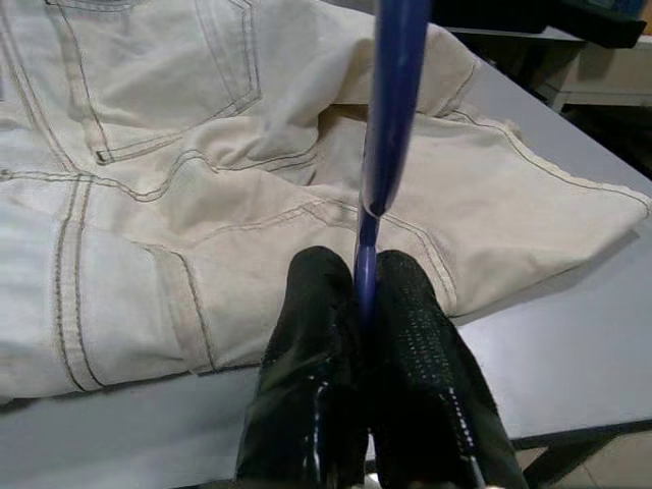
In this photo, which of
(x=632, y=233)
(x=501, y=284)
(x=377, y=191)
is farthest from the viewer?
(x=632, y=233)

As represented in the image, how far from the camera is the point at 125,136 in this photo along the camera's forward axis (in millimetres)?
302

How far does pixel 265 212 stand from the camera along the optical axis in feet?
0.830

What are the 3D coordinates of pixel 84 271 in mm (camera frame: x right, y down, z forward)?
(-97, 11, 166)

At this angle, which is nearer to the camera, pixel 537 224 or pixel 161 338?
pixel 161 338

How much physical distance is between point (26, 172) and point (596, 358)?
33.1 cm

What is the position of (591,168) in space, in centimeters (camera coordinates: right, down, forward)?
(25.8, -7.2, 40.2)

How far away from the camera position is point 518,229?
0.278m

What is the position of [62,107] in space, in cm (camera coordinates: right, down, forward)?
(-19.0, -9.8, 29.9)

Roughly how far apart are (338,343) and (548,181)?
0.343 metres

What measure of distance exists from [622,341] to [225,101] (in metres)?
0.302

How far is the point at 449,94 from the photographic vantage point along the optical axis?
376mm

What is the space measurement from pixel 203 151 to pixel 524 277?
21.8 centimetres

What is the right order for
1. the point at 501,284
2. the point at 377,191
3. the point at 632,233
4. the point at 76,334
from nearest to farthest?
1. the point at 377,191
2. the point at 76,334
3. the point at 501,284
4. the point at 632,233

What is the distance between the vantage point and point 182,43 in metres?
0.317

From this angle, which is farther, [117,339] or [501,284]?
[501,284]

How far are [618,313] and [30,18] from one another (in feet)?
1.497

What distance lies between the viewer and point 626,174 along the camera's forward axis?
40.4 cm

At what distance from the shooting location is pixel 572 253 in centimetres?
25.9

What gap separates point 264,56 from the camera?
311mm

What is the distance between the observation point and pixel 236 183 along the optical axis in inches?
10.23

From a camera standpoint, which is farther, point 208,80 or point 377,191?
point 208,80

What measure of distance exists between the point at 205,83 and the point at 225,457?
0.266 m
